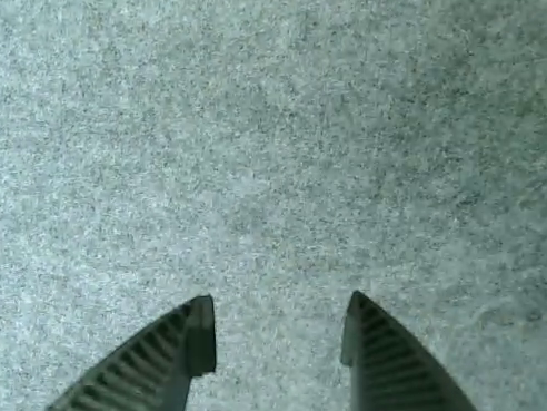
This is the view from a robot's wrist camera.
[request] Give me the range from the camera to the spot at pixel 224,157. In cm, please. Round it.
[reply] Approximately 22 centimetres.
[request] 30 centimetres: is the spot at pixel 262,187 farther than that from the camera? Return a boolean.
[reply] False
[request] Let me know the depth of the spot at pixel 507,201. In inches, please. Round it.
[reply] Approximately 9 inches.
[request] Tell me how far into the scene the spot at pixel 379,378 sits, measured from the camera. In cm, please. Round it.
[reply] Approximately 10 centimetres.
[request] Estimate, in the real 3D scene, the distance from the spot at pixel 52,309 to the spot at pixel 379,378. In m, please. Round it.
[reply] Approximately 0.19 metres.
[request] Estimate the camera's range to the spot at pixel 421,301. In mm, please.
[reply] Approximately 224 millimetres.
